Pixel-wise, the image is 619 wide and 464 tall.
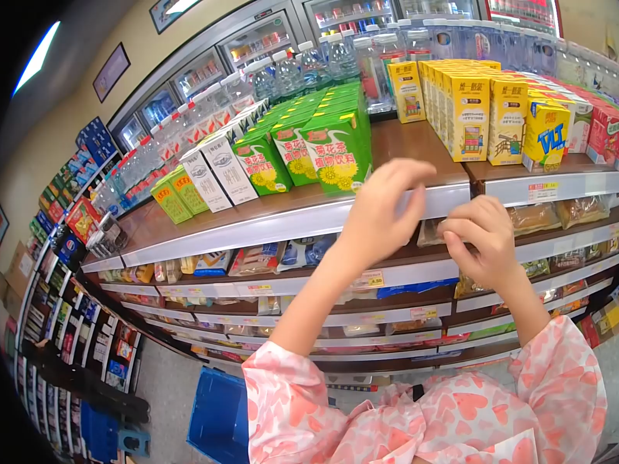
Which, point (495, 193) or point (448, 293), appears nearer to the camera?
point (495, 193)

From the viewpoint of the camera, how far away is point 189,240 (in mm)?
444

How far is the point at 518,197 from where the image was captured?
0.762ft

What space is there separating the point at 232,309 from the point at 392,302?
0.519 metres

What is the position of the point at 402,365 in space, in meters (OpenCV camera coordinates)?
(0.499, 0.759, 1.109)

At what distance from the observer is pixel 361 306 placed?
1.940 ft

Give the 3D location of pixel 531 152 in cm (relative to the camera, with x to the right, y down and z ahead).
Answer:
(29.6, -11.7, 20.2)

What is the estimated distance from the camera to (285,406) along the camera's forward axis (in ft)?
0.748

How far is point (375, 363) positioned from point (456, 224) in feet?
3.879

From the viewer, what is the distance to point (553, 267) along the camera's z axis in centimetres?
37.6

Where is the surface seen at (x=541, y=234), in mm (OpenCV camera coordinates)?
(450, 1, 297)

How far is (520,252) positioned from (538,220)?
8.1 cm

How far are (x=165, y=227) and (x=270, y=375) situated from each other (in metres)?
0.800

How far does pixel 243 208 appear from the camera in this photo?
17.07 inches

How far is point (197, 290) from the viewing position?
619 millimetres

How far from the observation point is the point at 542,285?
40.9cm

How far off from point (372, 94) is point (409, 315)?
56.7cm

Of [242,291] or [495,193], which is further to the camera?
[242,291]

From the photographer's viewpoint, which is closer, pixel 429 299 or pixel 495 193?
pixel 495 193

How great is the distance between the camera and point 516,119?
0.199 metres

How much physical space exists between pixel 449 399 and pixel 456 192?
27.7cm
